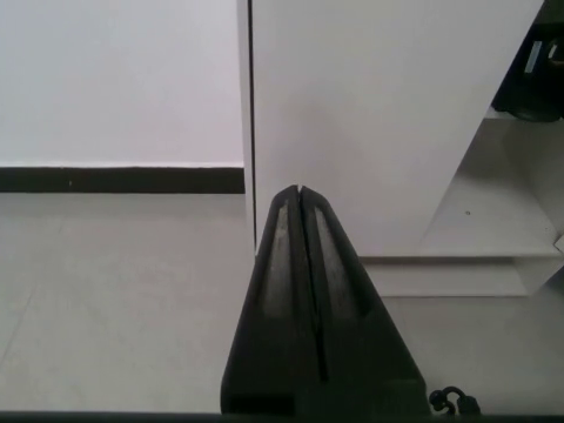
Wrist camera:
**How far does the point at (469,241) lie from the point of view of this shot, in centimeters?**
54.0 centimeters

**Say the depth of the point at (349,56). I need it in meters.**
0.311 meters

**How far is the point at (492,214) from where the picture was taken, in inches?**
22.5 inches

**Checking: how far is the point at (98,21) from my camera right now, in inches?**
20.2 inches

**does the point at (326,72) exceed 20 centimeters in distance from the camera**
Yes

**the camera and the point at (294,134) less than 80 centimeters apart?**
Yes

